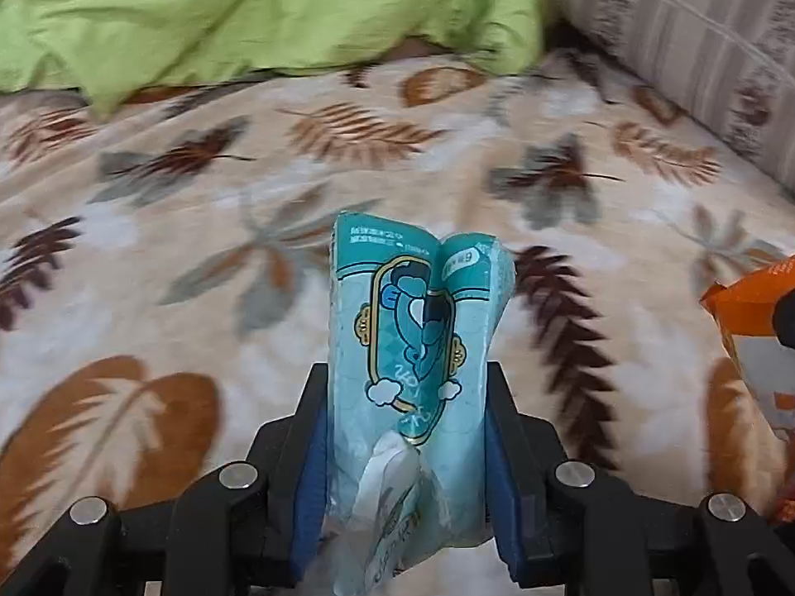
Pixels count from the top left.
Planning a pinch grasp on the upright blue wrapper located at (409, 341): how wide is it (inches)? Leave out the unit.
1.3

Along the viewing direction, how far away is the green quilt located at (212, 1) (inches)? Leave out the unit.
21.5

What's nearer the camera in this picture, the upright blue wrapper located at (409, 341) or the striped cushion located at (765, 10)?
upright blue wrapper

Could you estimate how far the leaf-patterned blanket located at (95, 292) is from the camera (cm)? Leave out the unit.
29.3

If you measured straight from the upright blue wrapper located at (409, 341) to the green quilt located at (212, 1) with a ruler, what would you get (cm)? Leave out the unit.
60.0

